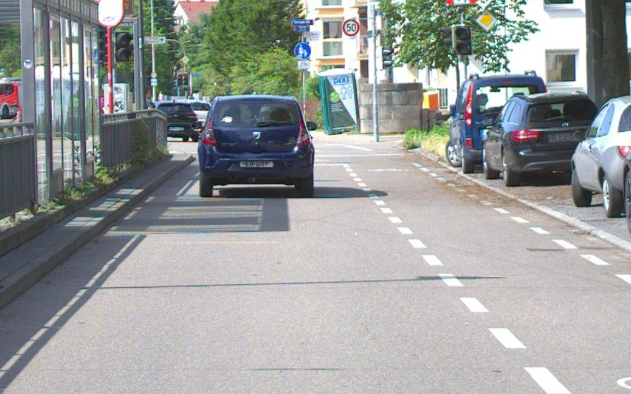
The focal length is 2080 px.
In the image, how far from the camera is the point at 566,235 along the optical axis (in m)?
22.7

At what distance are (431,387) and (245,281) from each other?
6226 mm

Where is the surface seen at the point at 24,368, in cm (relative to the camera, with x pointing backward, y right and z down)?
(-1170, -163, 96)

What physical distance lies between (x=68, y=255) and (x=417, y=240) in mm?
4619

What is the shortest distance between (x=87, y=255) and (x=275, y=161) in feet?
33.0

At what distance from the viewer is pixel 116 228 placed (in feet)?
73.6

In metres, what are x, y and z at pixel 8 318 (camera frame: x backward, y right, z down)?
(-14.04, -2.07, 0.81)

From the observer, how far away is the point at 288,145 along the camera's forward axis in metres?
29.7

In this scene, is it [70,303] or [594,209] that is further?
[594,209]

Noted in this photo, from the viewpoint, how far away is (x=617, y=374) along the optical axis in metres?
11.6

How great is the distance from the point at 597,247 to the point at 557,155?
1187cm

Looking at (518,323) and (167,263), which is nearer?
(518,323)

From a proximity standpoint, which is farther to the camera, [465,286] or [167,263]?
[167,263]

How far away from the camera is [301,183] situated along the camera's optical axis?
30440 millimetres

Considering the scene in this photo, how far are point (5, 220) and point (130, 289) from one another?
2.33 metres

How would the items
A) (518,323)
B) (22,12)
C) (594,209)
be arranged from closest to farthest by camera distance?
(518,323) → (22,12) → (594,209)

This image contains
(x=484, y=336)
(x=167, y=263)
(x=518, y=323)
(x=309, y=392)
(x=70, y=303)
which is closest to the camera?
(x=309, y=392)

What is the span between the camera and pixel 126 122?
31.5m

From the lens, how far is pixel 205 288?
16.5 metres

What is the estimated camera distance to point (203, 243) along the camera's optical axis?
21.2 meters

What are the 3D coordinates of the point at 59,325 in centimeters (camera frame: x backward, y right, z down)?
(-1384, -170, 85)

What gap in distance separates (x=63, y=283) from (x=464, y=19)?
135 ft

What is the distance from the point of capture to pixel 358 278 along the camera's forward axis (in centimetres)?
1740
